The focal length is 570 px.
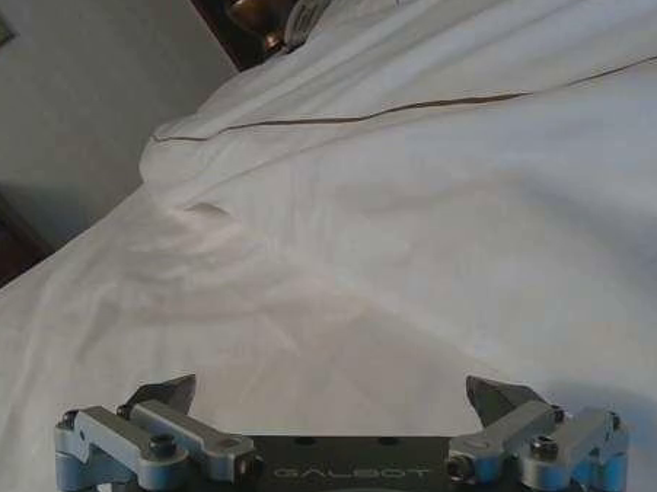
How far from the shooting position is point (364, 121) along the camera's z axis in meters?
0.48

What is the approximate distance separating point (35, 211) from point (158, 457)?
3.39 m

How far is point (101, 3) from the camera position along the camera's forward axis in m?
3.09

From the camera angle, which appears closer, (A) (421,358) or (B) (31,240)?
(A) (421,358)

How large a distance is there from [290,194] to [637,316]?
298mm

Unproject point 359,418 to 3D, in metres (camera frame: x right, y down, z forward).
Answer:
(0.016, 0.093, 0.305)

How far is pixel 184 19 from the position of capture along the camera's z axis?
3.28 meters

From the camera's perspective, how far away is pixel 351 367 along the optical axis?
34.8 cm

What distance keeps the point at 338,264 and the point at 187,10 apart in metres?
3.31

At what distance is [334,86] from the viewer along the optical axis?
578 millimetres

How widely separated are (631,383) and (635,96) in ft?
0.42

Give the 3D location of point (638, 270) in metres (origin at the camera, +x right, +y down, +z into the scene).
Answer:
(0.118, 0.009, 0.221)

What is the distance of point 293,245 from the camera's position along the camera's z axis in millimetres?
467

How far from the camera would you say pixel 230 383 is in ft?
1.38

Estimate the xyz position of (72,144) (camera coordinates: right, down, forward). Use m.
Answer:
(-1.434, -0.567, 3.129)

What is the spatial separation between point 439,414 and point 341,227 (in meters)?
0.15

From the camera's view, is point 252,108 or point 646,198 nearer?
point 646,198

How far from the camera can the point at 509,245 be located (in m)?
0.27

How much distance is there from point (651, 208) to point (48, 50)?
11.123 ft

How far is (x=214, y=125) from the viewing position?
86.8 cm

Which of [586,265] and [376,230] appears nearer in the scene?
[586,265]

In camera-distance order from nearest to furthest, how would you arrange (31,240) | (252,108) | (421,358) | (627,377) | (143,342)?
(627,377), (421,358), (143,342), (252,108), (31,240)

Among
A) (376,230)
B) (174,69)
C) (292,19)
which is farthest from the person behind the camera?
(174,69)
